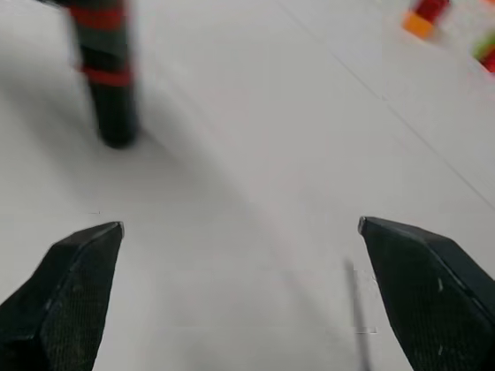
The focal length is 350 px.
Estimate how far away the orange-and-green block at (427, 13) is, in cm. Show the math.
Real size ≈ 2.8 cm
Edges: (414, 6), (436, 19)
Size in pixels = √((436 - 414)² + (19 - 6)²) = 26 px
Distance = focal length · real size / size in pixels = 350 · 2.8 / 26 = 37.7 cm
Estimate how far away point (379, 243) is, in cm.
9.1
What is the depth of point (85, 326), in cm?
7.3
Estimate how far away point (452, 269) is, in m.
0.065
